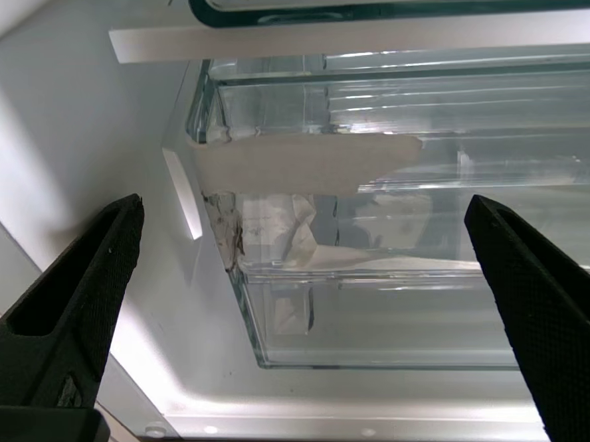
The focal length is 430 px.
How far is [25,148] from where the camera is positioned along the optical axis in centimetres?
10.6

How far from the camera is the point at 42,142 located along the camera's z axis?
11.0 cm

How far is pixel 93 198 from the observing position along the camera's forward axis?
0.415 feet

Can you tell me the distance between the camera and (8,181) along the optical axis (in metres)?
0.11

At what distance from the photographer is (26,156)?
0.11 m

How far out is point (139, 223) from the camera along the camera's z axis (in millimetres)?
127
